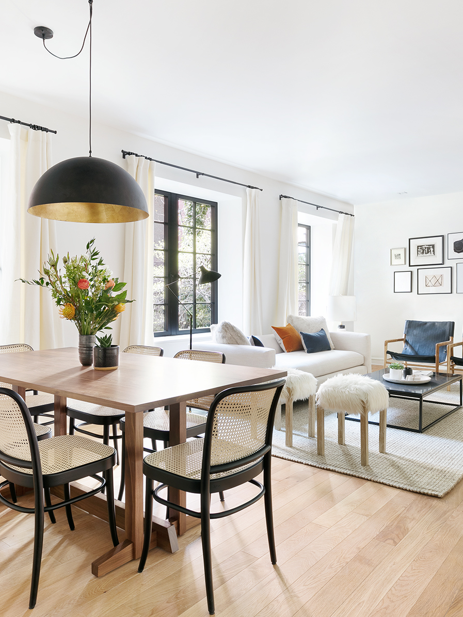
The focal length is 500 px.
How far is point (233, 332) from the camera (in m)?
4.891
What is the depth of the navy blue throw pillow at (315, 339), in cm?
584.0
